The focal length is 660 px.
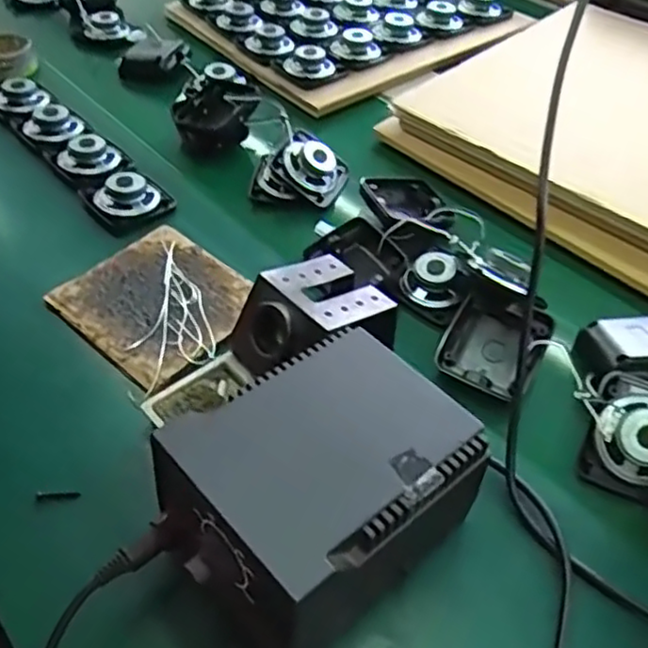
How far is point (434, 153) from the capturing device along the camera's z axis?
0.656 m

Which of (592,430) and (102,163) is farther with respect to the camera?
(102,163)

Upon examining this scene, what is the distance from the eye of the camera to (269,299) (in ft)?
1.386

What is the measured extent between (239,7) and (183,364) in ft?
1.763

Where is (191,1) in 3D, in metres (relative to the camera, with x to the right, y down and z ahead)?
(-0.170, -0.414, 0.851)

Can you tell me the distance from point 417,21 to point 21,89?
46.4 cm

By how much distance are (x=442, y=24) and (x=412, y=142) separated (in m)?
0.250

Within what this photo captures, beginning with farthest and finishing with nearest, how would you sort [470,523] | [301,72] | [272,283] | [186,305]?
1. [301,72]
2. [186,305]
3. [272,283]
4. [470,523]

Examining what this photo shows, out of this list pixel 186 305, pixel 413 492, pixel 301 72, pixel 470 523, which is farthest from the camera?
pixel 301 72

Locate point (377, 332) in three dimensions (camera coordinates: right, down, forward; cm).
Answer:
(3.6, 0.6, 44.8)

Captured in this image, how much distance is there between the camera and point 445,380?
19.32 inches

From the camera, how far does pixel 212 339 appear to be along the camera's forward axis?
0.482m

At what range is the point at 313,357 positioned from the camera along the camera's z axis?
37.1 centimetres

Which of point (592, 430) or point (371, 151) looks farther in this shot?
point (371, 151)

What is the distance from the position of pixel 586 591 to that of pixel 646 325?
8.21 inches

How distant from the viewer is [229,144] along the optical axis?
2.175 feet

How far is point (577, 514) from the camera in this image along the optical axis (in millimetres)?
396

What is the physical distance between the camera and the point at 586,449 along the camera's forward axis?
42.8 centimetres

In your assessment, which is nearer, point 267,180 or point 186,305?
point 186,305

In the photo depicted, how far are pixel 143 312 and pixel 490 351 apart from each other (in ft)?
0.850

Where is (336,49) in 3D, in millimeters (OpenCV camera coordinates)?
(14, -311, 750)

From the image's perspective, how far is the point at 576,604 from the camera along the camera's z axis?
354 millimetres

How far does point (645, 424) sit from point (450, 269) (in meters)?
0.183
